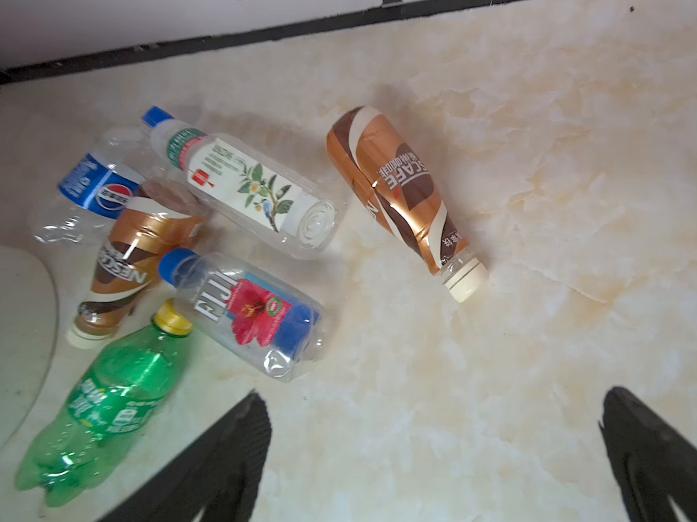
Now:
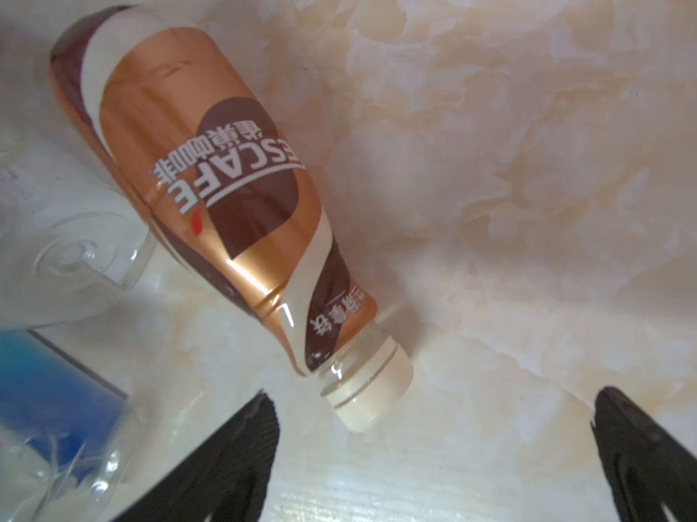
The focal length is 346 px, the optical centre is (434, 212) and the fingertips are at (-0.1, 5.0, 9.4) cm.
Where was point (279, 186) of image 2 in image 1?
[424, 182]
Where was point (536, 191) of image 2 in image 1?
[548, 187]
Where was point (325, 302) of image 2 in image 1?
[448, 233]
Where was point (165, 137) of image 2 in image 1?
[378, 161]
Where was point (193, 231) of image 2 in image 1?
[393, 198]
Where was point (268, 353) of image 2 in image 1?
[404, 279]
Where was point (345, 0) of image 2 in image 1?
[441, 98]
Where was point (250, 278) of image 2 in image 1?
[411, 223]
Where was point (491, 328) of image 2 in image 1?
[527, 258]
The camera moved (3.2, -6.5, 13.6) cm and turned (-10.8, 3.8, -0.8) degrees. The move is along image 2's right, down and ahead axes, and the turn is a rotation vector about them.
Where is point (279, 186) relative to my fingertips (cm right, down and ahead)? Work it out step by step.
Same point in image 1: (424, 182)
Lens distortion: small
Corrected for the turn = (424, 182) rotated by (10.8, -3.8, 0.8) degrees = (401, 114)
Disparity in x = 401 − 279 = 122 px
Pixels from centre = 401 − 434 = -33 px
Depth = (focal length × move right − pixels from centre × move ahead) / disparity = (346 × 3.2 − (-33) × 13.6) / 122 = (1107.2 − (-448.8)) / 122 = 1556 / 122 = 12.8 cm
Right of the camera = (x − centre x) × depth / focal length = (279 − 434) × 12.8 / 346 = -5.7 cm
Down from the camera = (y − centre y) × depth / focal length = (186 − 212) × 12.8 / 346 = -1.0 cm
From the fingertips = (right, down, depth) − fingertips = (-5.7, -1.0, 12.8) − (-0.1, 5.0, 9.4) = (-5.6, -6.0, 3.4) cm
Is that point where the fingertips would close? no
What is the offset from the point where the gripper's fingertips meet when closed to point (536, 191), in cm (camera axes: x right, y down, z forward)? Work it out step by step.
Same point in image 1: (548, 187)
Lens distortion: small
Corrected for the turn = (548, 187) rotated by (10.8, -3.8, 0.8) degrees = (527, 122)
Disparity in y = 122 − 191 = -69 px
Pixels from centre = 122 − 212 = -90 px
Depth = (focal length × move down − pixels from centre × move ahead) / disparity = (346 × (-6.5) − (-90) × 13.6) / (-69) = (-2249 − (-1224)) / (-69) = -1025 / (-69) = 14.9 cm
Right of the camera = (x − centre x) × depth / focal length = (536 − 434) × 14.9 / 346 = 4.4 cm
Down from the camera = (y − centre y) × depth / focal length = (191 − 212) × 14.9 / 346 = -0.9 cm
From the fingertips = (right, down, depth) − fingertips = (4.4, -0.9, 14.9) − (-0.1, 5.0, 9.4) = (4.5, -5.9, 5.5) cm
Is that point where the fingertips would close? no
